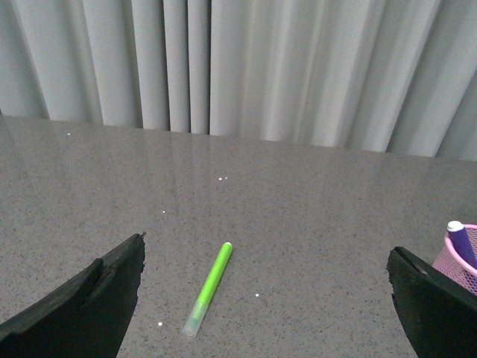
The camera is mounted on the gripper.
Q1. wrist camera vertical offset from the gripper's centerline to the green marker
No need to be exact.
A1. 21 cm down

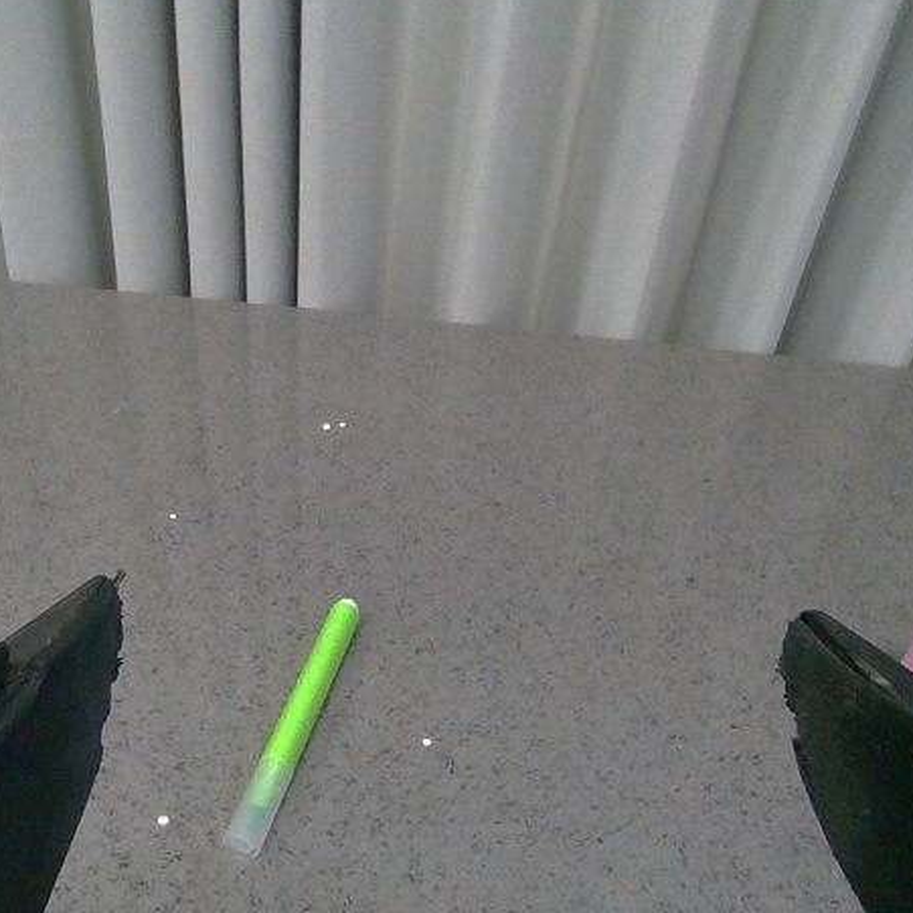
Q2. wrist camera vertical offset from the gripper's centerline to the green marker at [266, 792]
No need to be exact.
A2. 22 cm down

